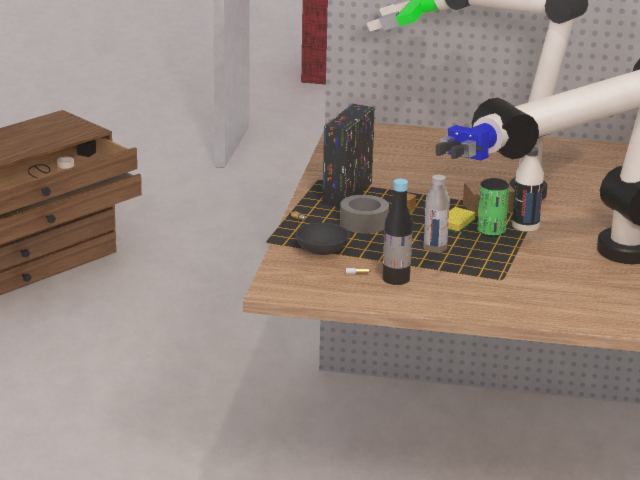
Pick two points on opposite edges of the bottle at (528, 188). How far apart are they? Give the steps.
Actual size ≈ 6.0 cm
Opposite edges: (515, 187), (541, 190)
Size in the image = sqrt((541 - 515)^2 + (190 - 187)^2) = 26 px
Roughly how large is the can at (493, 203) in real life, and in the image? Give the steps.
Actual size ≈ 13.1 cm
Opposite edges: (491, 235), (495, 178)
Size in the image = sqrt((495 - 491)^2 + (235 - 178)^2) = 57 px
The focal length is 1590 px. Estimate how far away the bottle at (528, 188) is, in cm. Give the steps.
Depth = focal length * actual size / size in the image = 1590 * 6.0 / 26 = 366.9 cm
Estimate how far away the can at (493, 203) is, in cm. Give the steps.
Depth = focal length * actual size / size in the image = 1590 * 13.1 / 57 = 365.4 cm
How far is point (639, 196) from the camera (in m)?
3.483
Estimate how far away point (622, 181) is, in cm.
352.0
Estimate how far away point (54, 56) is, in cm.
718.5
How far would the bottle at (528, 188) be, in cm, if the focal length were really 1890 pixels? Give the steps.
Depth = focal length * actual size / size in the image = 1890 * 6.0 / 26 = 436.2 cm
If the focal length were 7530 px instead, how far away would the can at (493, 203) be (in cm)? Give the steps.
Depth = focal length * actual size / size in the image = 7530 * 13.1 / 57 = 1730.6 cm
